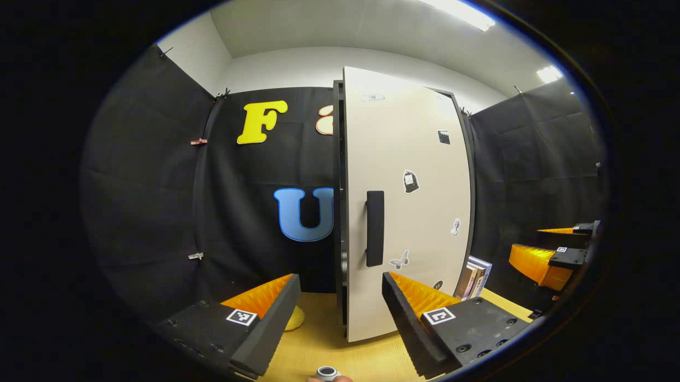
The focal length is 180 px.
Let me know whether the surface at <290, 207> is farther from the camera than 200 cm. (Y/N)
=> N.
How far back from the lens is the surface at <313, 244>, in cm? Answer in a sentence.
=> It's roughly 83.4 cm from the lens.
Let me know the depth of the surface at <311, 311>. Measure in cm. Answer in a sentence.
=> That's 61.9 cm.
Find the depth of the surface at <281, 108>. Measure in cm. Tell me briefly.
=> Somewhere near 86.1 cm.
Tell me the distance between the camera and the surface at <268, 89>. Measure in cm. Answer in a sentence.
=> I'd say 85.9 cm.
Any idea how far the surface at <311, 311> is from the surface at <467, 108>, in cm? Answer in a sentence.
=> The distance is about 177.6 cm.
